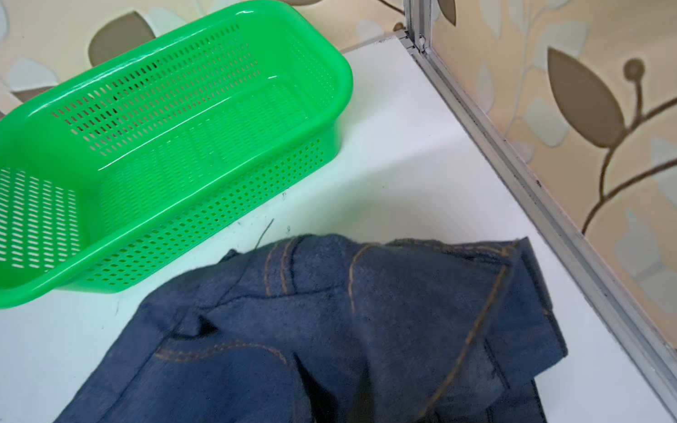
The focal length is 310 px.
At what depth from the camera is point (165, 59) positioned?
42.5cm

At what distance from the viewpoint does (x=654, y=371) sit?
24.3cm

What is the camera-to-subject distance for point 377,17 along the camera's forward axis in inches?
19.54

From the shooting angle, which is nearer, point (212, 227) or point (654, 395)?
point (654, 395)

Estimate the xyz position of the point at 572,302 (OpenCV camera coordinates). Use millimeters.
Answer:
(209, 76, 247)

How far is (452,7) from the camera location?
422mm

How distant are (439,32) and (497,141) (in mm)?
214

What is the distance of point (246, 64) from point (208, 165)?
0.151 metres

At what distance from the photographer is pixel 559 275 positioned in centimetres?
26.0

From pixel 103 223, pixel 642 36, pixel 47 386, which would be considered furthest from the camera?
pixel 103 223

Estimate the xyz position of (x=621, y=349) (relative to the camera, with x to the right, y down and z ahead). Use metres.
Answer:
(0.232, 0.107, 0.223)

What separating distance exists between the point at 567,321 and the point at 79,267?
403 mm

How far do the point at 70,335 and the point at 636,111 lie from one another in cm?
56.0

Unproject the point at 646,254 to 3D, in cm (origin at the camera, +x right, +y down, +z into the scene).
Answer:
(28.5, 3.8, 24.5)

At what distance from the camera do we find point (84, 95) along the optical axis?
1.363 feet

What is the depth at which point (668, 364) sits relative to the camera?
243 mm

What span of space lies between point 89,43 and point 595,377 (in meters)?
0.654

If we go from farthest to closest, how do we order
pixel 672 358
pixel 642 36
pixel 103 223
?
pixel 103 223 → pixel 672 358 → pixel 642 36

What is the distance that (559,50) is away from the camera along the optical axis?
0.868 ft

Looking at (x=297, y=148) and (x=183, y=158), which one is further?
(x=183, y=158)

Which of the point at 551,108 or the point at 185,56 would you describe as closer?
the point at 551,108

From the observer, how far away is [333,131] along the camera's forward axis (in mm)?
347

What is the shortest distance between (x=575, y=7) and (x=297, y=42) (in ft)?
0.994
